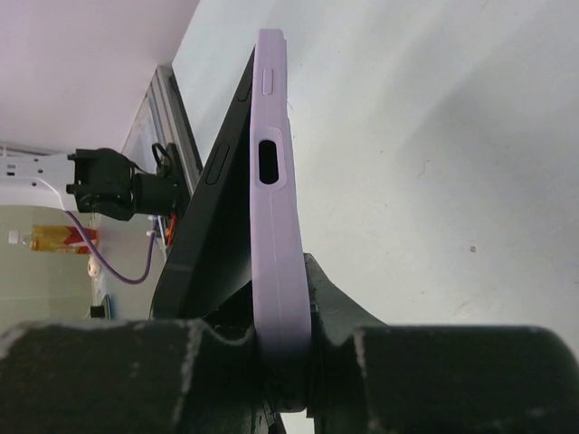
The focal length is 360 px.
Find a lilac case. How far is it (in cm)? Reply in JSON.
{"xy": [282, 318], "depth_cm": 7.5}
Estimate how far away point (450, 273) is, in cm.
23.6
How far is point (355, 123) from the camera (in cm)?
31.0
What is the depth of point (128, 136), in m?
0.81
